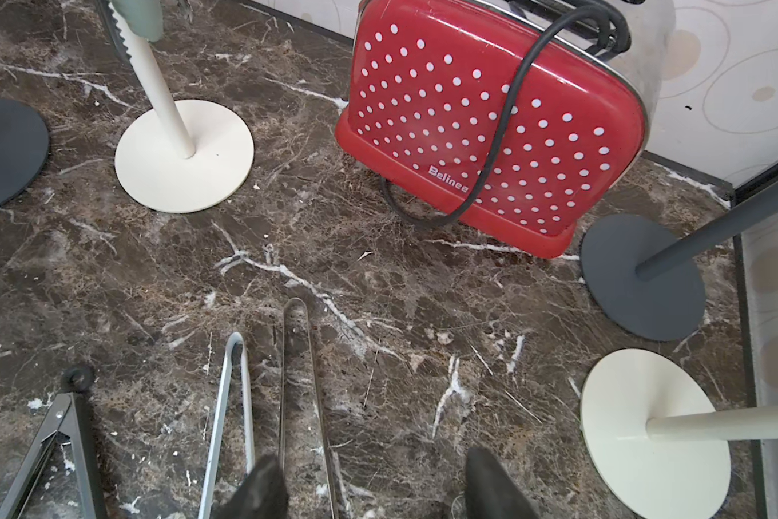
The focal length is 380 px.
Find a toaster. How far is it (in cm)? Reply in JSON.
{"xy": [515, 163], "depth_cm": 32.6}
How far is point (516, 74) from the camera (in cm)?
26.5
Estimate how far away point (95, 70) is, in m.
0.449
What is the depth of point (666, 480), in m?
0.334
